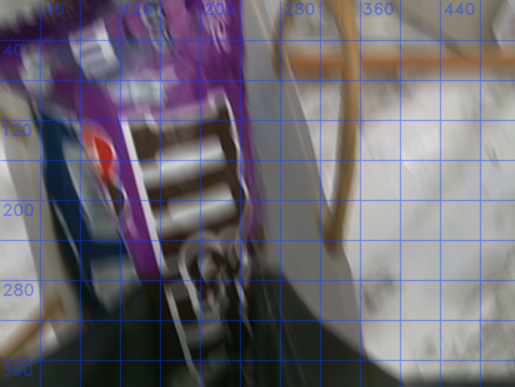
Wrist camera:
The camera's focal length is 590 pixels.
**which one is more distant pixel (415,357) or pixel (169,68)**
Pixel (415,357)

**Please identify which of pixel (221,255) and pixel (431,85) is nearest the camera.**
Pixel (221,255)

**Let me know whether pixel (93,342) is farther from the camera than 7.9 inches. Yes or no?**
No

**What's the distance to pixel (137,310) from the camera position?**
Approximately 4.3 inches

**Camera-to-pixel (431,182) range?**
Approximately 15.6 inches

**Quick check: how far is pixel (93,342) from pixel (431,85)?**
Approximately 14.0 inches

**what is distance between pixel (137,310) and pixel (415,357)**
Approximately 12.1 inches

